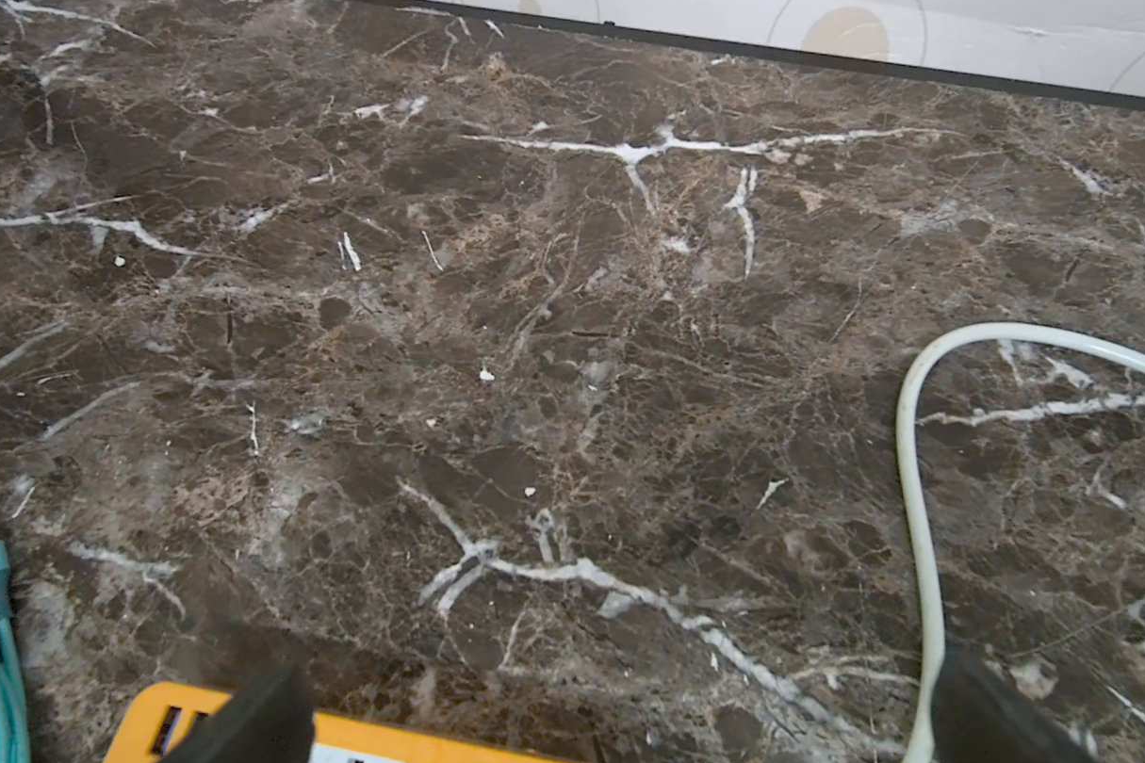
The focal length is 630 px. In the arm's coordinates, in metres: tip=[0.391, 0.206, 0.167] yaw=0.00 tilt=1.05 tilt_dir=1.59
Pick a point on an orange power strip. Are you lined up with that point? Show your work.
Orange power strip: at (436, 757)
Spot straight below the gripper: (628, 736)
Offset right in the image ≈ -0.060 m
Offset up in the image ≈ -0.006 m
Image right, in the arm's axes = (cos(yaw), sin(yaw)) = (cos(0.00), sin(0.00)) = (1.000, 0.000)
Image up, in the arm's axes = (-sin(yaw), cos(yaw)) = (0.000, 1.000)
Move = offset right × image right + offset up × image up = -0.060 × (1.000, 0.000) + (-0.006) × (0.000, 1.000) = (-0.060, -0.006) m
Target = tip + move = (0.391, 0.206) + (-0.060, -0.006) = (0.331, 0.200) m
Distance to move = √((-0.060)² + (-0.006)²) = 0.060 m
Lined up (within 0.02 m)? 0.060 ≥ 0.02, so no
